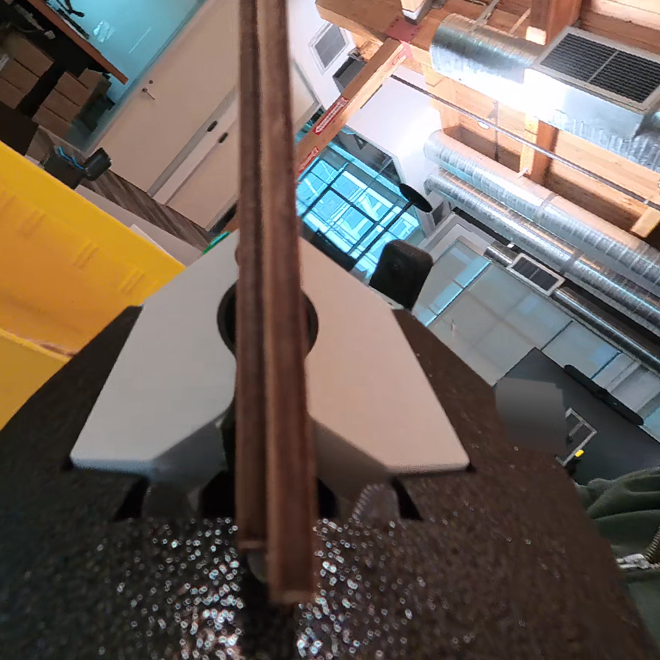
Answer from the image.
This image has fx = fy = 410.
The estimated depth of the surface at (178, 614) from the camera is 0.05 meters.
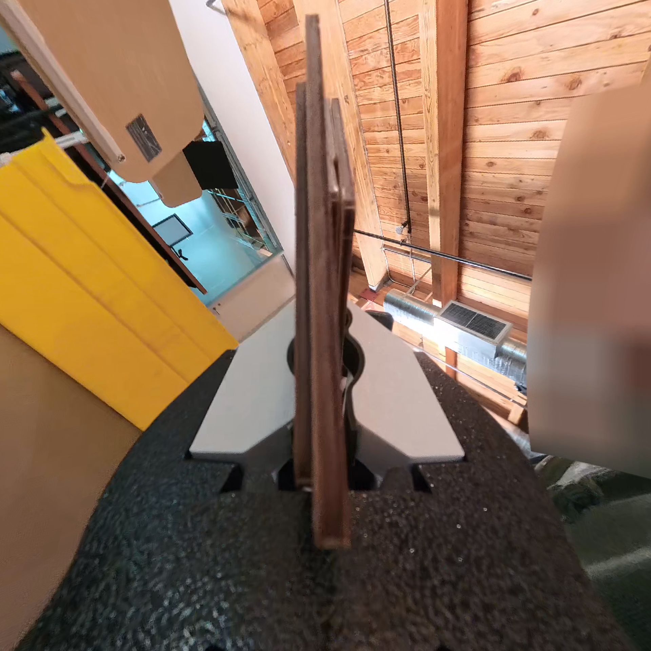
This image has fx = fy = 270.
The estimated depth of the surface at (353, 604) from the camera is 0.04 meters.
